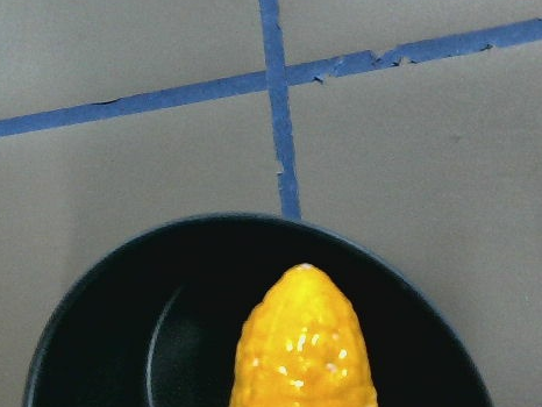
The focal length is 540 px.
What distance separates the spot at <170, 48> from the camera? roughly 0.291 metres
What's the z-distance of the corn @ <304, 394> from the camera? roughly 0.158 metres
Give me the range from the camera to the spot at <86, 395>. roughly 0.241 metres
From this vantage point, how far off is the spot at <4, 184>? roughly 0.315 metres
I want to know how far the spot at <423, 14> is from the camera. roughly 0.259 metres
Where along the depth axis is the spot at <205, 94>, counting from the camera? roughly 0.285 metres
